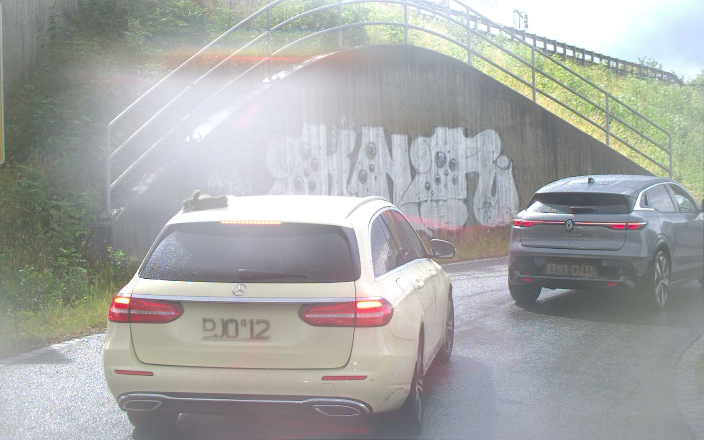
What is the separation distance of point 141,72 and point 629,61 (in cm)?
4552

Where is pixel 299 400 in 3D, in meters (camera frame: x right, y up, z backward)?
(-0.27, -0.99, -6.74)

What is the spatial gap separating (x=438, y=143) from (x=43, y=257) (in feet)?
28.8

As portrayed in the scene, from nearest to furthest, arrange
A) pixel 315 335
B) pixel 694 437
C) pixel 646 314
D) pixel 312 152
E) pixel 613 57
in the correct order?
pixel 315 335 → pixel 694 437 → pixel 646 314 → pixel 312 152 → pixel 613 57

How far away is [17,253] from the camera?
16.8m

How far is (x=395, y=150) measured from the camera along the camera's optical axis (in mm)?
22358

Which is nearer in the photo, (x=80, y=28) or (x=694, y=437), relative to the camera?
(x=694, y=437)

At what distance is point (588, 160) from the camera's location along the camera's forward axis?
25882 millimetres

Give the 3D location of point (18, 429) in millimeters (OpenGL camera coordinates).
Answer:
(-2172, -1394, -8234)

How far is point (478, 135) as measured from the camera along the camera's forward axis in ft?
78.4

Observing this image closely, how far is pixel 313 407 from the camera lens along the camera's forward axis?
21.9ft

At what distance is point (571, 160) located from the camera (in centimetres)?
2565

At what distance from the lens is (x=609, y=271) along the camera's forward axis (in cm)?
1377

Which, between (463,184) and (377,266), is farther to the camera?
(463,184)

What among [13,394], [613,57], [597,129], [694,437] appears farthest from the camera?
[613,57]

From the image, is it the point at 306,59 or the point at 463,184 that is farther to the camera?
the point at 463,184

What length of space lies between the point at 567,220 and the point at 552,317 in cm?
109

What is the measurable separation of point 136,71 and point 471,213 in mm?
6876

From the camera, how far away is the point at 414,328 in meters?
7.23

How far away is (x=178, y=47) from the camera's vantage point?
2181cm

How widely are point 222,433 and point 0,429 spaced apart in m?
2.23

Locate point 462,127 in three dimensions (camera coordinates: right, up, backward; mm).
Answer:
(2124, 1645, -23607)

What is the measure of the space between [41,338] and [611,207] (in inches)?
247
